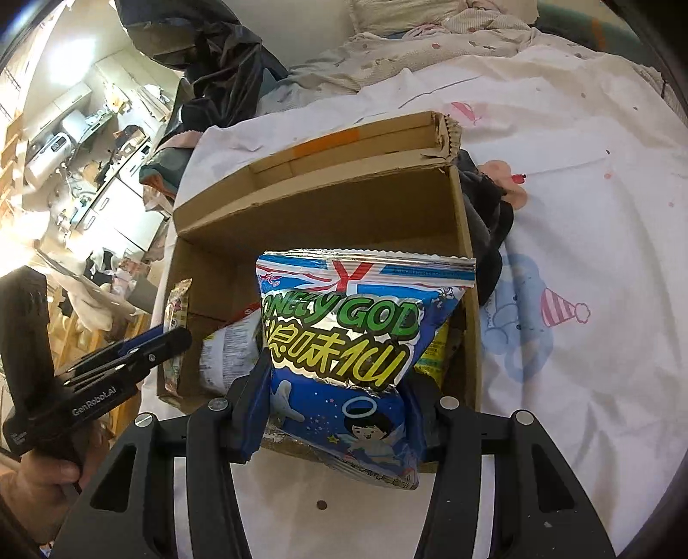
**The surface at (512, 308) — depth? In m, please.**
0.199

**What distance is the surface at (186, 256) from the camera at? In m, please.**
0.265

**Find the distance between the surface at (292, 390) and the camera. In m, please.**
0.090

**Pick the nearer of the surface at (455, 75) and the surface at (397, 71).**
surface at (455, 75)

**How far is the surface at (176, 222) from me, looking through this camera? In m, please.**
0.259

**Can you tell how far the surface at (224, 388) is from the camera? In m, please.**
0.230

**In the actual world, the surface at (455, 75) is how far from the surface at (397, 71)? In m, please.**
0.176

